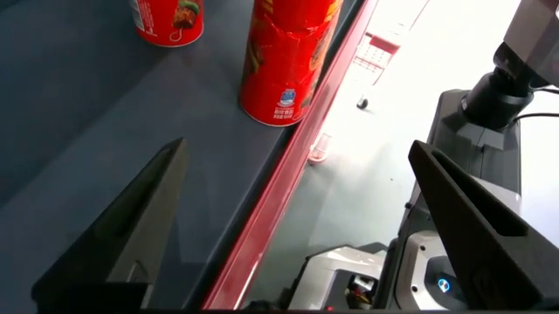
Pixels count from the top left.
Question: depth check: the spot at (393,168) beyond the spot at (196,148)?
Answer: yep

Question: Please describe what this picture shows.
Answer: The picture shows an open gripper with dark fingers above a dark surface with a red edge, on which two red containers stand, with a pale floor and robotic equipment visible to the right.

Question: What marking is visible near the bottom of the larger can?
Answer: There is a small blue and white marking near its lower edge.

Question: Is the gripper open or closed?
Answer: The gripper is open, with its two dark fingers held wide apart.

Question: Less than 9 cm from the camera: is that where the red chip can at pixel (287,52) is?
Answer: nope

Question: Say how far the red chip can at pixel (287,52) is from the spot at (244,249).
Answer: approximately 14.0 cm

